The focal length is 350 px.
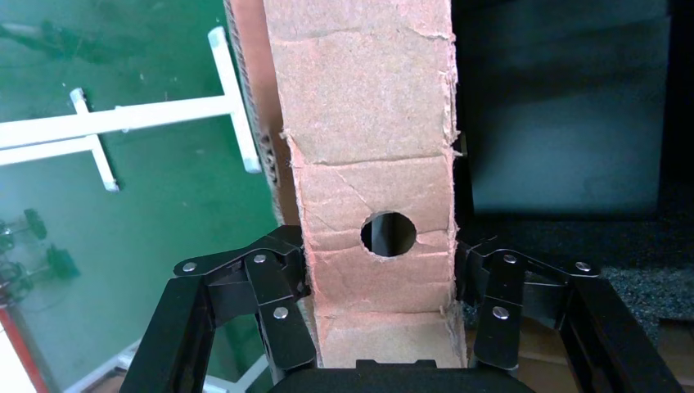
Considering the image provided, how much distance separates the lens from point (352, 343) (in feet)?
0.43

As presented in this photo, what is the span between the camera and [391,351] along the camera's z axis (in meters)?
0.13

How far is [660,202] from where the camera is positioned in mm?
429

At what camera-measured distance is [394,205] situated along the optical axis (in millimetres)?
116

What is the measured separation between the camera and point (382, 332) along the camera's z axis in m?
0.13

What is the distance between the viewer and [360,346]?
13.0 cm

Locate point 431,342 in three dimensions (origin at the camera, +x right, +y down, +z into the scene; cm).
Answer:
(3.3, 5.4, 12.9)

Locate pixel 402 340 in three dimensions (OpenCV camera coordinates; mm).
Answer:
(22, 53, 129)

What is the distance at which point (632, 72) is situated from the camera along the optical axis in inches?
15.39

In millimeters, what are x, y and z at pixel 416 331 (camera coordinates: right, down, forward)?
(27, 49, 129)

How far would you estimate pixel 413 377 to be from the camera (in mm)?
73

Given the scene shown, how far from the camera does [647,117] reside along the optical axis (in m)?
0.40
